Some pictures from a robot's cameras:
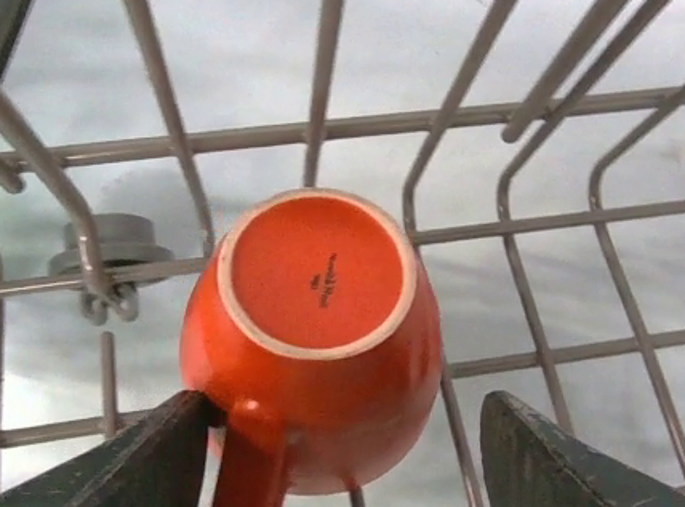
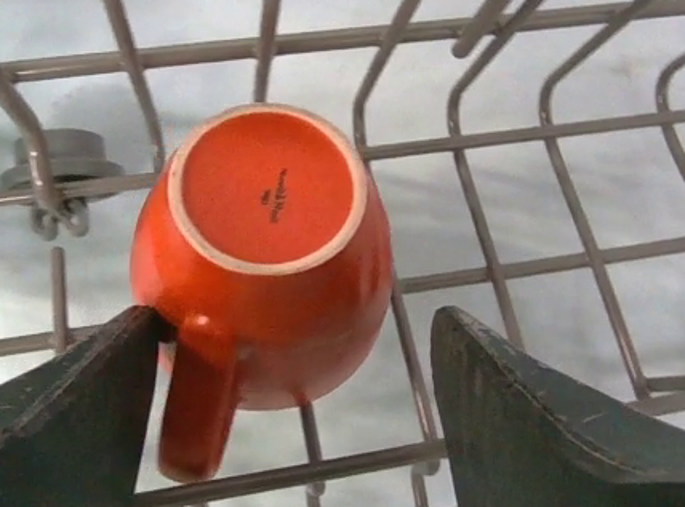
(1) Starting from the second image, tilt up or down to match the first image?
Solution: Up
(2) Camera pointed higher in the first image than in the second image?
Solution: Yes
